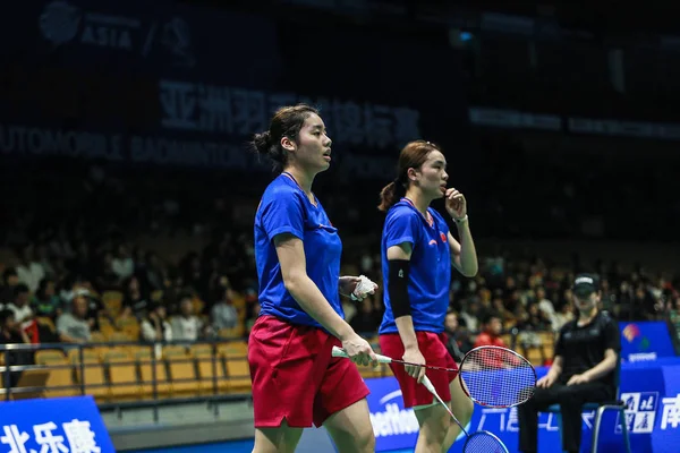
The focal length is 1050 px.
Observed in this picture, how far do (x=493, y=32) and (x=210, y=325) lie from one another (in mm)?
12433

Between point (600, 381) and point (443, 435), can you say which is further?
point (600, 381)

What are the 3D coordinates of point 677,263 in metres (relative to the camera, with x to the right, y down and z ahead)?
(8.06, 0.88, 25.00)

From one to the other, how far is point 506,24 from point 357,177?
8066 mm

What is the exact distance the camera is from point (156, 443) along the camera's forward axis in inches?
357

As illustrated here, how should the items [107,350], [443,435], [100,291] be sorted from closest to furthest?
[443,435] → [107,350] → [100,291]

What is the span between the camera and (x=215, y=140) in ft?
48.4

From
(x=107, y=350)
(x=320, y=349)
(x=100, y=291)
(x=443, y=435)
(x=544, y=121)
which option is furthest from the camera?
(x=544, y=121)

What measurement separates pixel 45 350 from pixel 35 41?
4.70 m

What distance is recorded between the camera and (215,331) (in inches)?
481

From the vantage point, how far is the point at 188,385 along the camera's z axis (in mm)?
10531

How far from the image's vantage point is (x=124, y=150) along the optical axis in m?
13.9

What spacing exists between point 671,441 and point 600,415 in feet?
3.10

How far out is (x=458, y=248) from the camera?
5.08 meters

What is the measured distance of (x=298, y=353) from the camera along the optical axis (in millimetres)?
3525

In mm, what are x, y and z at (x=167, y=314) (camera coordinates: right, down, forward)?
(-2037, 1035, 12328)

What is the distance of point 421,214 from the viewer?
4.70 metres

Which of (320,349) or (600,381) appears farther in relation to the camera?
(600,381)

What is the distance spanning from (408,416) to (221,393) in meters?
3.05

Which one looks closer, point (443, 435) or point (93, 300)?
point (443, 435)

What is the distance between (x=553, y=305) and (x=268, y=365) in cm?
1463

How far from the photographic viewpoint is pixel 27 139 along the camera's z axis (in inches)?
517

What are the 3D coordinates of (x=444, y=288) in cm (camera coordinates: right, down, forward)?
(47, 28, 472)
